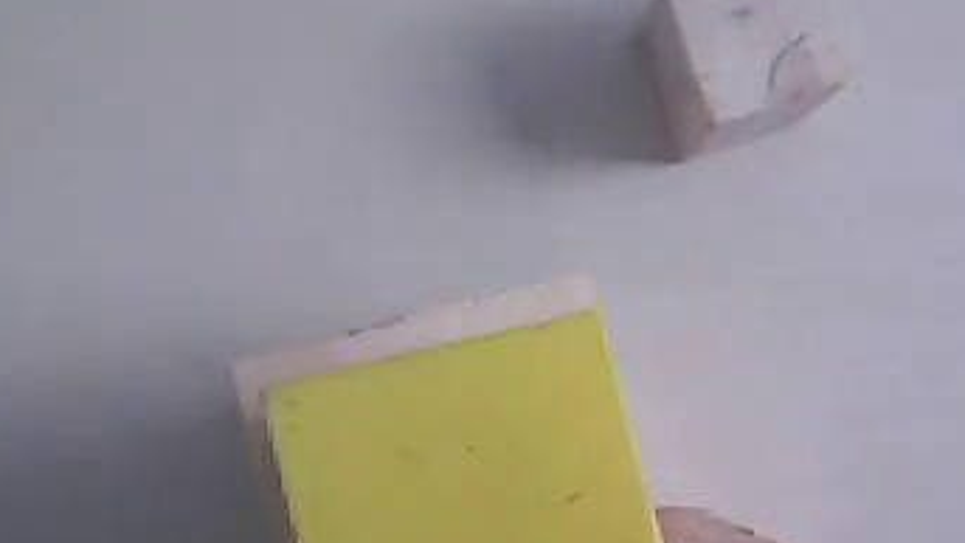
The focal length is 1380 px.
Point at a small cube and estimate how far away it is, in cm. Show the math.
Pixel: (744, 68)
Edge pixels: (656, 73), (817, 31)
Size in the image = √((817 - 656)² + (73 - 31)²) = 166 px
True size ≈ 4.6 cm
Distance from the camera = focal length · true size / size in the image = 1380 · 4.6 / 166 = 38.2 cm
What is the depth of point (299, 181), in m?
0.376
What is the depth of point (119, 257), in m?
0.366
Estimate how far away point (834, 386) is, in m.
0.402
